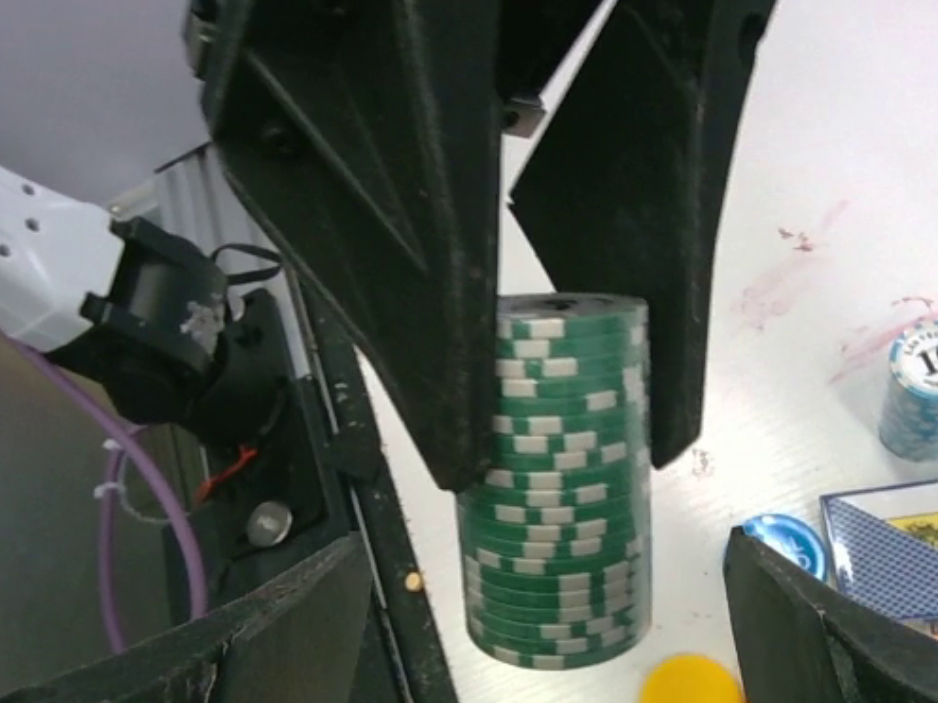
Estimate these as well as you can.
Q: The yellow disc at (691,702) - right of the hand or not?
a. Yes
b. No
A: a
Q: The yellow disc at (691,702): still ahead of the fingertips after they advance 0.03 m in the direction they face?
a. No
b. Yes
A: b
